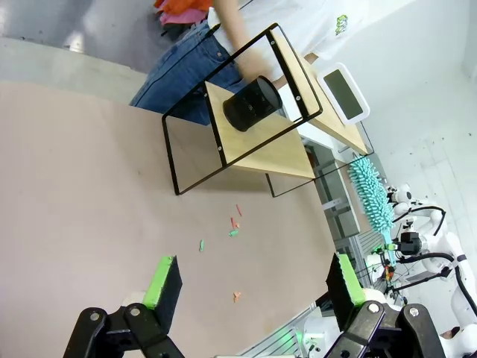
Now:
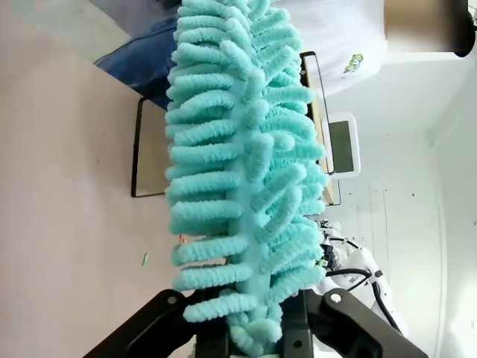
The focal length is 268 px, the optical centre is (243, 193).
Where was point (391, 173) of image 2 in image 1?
[442, 120]
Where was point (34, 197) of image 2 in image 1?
[90, 208]
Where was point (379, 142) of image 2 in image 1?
[421, 92]
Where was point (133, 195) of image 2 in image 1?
[177, 193]
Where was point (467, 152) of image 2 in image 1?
out of view
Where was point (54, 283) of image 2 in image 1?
[118, 272]
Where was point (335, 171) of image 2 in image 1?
[347, 117]
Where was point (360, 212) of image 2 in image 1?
[425, 168]
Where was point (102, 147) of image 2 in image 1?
[139, 161]
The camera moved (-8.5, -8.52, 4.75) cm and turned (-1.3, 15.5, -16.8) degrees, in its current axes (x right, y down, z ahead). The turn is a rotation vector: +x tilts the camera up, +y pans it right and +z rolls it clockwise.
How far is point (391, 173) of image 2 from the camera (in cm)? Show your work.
Same point in image 1: (442, 120)
Lens distortion: too large to triangulate
Depth: about 372.0 cm
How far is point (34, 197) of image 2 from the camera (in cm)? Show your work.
Same point in image 1: (90, 208)
Lens distortion: too large to triangulate
Depth: about 30.2 cm
